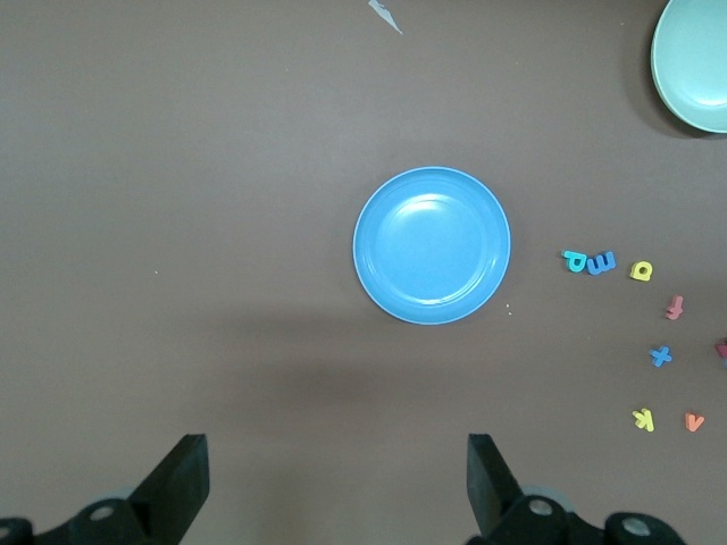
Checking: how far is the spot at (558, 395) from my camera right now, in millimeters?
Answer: Close to 611 mm.
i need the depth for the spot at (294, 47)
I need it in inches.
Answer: The camera is 20.8 in from the spot at (294, 47).
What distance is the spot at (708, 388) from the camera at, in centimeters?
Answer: The camera is 62.0 cm from the spot at (708, 388).
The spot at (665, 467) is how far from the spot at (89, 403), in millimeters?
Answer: 817 mm or so.
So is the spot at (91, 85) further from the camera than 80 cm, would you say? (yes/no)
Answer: No.
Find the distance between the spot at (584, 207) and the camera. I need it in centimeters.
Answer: It's about 57.3 cm away.
